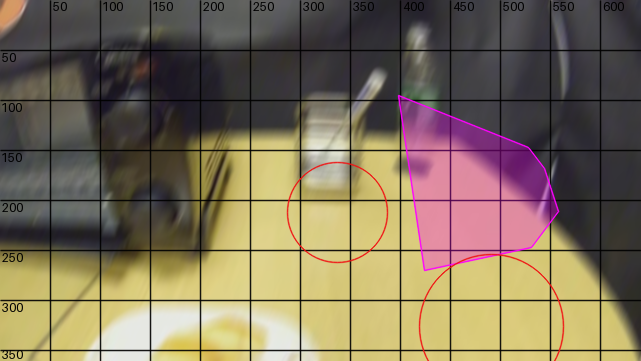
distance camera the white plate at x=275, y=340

about 187 millimetres

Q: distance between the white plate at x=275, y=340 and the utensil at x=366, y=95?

about 260 millimetres

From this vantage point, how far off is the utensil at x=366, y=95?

about 340 millimetres

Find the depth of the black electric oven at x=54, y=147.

about 389 millimetres

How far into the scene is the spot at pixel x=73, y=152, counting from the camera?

about 378 millimetres

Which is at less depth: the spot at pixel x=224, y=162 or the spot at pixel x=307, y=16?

the spot at pixel x=224, y=162

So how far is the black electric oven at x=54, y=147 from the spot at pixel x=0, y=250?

about 207 millimetres

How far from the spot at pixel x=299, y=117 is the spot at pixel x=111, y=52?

about 239 millimetres

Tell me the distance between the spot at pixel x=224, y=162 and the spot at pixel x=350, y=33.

about 457 millimetres

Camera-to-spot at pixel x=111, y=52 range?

about 179 millimetres

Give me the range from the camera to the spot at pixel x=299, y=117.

about 397 millimetres

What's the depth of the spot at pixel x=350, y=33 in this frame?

about 664 millimetres

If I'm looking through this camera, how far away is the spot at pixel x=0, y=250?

about 241 millimetres

